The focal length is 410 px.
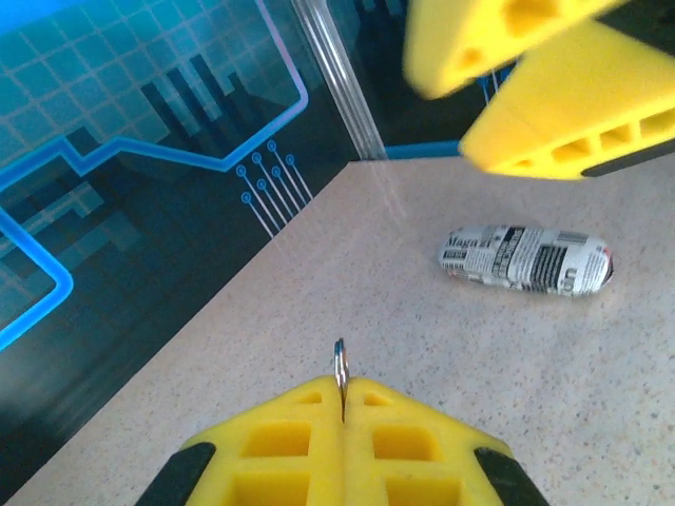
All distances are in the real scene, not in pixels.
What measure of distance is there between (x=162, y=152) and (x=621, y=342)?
566 millimetres

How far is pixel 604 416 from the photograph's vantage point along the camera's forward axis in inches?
11.04

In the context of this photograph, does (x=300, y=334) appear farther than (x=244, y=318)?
No

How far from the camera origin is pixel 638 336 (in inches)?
12.26

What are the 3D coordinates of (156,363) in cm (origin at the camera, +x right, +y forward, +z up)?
(-25.0, 56.4, -15.3)

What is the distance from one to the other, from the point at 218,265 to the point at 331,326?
254 millimetres

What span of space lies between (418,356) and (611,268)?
18.2cm

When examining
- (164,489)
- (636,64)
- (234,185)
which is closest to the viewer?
(164,489)

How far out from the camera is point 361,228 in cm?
60.5

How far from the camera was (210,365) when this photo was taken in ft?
1.671

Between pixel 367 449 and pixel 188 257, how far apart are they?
58.7 cm

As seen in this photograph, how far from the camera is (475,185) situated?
1.856ft

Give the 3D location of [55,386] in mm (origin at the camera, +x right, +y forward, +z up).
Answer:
(-349, 503, -166)

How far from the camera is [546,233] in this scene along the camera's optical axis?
15.03 inches

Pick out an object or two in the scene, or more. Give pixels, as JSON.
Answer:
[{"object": "thin silver metal ring", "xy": [341, 365]}]

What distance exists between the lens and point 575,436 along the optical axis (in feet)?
0.914

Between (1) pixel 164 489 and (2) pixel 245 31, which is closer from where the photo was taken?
(1) pixel 164 489

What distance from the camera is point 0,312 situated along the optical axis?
0.461 meters
